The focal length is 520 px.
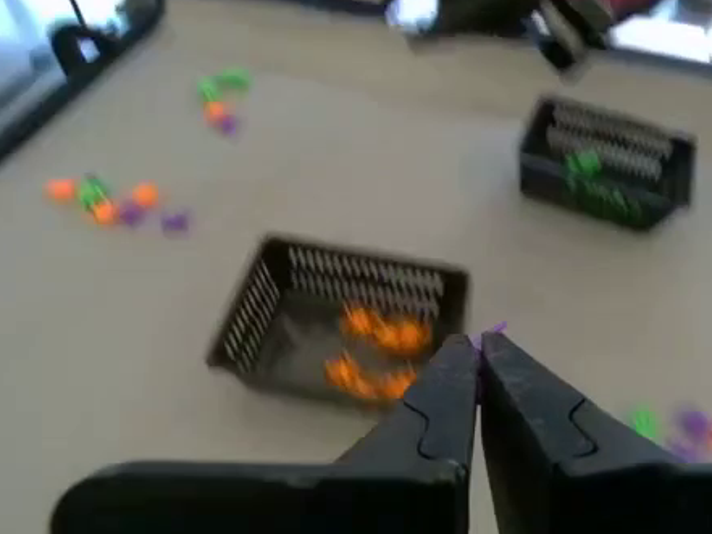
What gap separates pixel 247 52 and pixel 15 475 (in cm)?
49.6

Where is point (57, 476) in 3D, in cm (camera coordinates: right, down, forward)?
(-18.2, 12.9, 33.7)

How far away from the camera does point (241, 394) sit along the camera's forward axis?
370mm

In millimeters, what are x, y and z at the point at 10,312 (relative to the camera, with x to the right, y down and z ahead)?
(-256, 34, 414)

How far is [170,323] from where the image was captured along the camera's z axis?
40.7cm

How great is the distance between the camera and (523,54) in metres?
0.647

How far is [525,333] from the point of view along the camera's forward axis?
39.8 cm

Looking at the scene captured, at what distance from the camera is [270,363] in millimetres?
379

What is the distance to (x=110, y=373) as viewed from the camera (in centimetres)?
38.1

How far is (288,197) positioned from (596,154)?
308 mm

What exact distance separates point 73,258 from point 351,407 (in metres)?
0.263

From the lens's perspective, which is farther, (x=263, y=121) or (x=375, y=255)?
(x=263, y=121)

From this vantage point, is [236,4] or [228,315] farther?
[236,4]

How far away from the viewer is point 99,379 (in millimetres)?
378

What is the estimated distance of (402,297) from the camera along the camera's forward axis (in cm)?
39.5

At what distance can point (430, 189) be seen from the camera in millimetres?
497

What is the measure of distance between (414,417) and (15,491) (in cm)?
35.7

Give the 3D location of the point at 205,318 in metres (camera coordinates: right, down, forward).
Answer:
(-0.112, 0.039, 0.409)

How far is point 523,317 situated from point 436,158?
0.646 ft

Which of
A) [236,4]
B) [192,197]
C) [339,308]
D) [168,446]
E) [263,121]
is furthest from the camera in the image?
[236,4]

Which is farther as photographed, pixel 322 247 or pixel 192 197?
pixel 192 197

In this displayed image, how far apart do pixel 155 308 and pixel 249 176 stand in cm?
15.9

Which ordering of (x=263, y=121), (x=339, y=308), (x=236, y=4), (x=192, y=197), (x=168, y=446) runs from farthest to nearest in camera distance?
(x=236, y=4) → (x=263, y=121) → (x=192, y=197) → (x=339, y=308) → (x=168, y=446)
